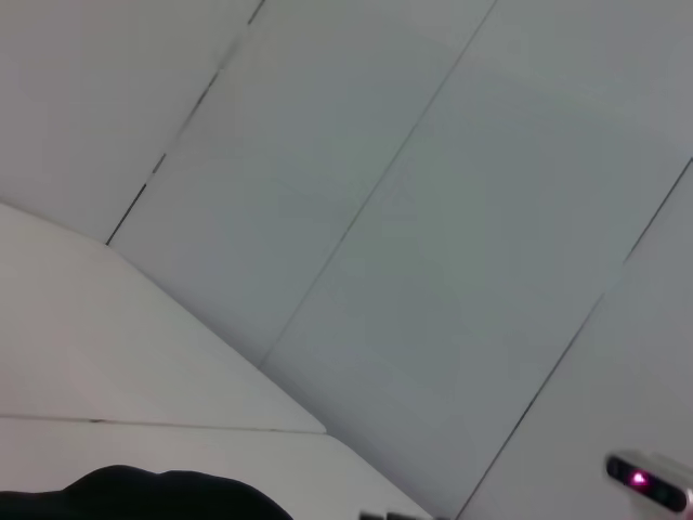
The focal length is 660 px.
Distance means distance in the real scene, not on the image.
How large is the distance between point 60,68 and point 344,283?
20.60 inches

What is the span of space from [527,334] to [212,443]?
0.46 m

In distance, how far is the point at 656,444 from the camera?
31.87 inches

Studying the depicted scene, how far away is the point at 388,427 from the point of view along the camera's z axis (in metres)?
0.93

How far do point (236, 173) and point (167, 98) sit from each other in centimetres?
17.1

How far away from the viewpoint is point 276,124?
1090mm

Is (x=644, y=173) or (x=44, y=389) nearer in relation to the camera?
(x=44, y=389)

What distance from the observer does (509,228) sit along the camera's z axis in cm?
92.5

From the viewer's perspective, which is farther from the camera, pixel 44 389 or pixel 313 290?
pixel 313 290

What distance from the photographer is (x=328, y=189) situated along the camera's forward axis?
1.04 metres

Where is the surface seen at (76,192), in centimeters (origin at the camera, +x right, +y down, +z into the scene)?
(-42.5, -11.6, 107.5)

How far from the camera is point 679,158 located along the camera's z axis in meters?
0.87

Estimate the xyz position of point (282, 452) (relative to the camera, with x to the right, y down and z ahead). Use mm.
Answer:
(-63, 209, 736)

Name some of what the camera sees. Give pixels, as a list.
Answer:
- shirt (164,495)
- pink light (638,478)

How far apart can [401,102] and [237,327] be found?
1.430 feet

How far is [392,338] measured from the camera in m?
0.96

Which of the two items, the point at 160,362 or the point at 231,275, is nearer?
the point at 160,362

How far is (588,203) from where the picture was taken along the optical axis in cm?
89.4
